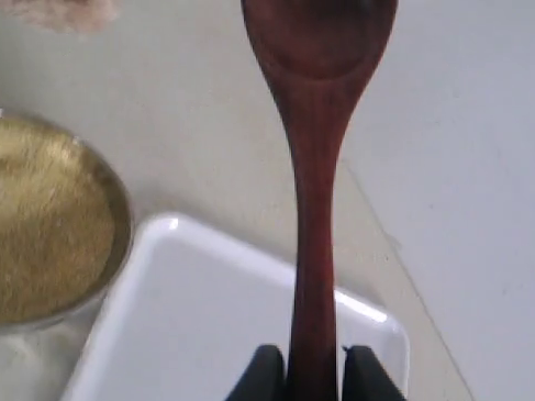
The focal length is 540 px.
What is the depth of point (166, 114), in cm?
46.5
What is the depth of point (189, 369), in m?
0.38
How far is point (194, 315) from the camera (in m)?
0.40
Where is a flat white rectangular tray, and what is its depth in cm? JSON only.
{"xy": [188, 364], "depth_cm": 38.2}
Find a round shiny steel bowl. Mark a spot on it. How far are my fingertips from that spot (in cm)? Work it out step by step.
Where the fingertips would meet: pixel (313, 385), depth: about 12.0 cm
Round shiny steel bowl: pixel (122, 235), depth: about 34.0 cm
Forward = object depth - fingertip depth = 34.0 - 12.0 = 22.0 cm
Right of the fingertips: about -12.1 cm
Down from the fingertips: about -3.5 cm
Straight-line distance = sqrt(forward^2 + right^2 + down^2) = sqrt(22.0^2 + (-12.1)^2 + (-3.5)^2) = 25.4 cm
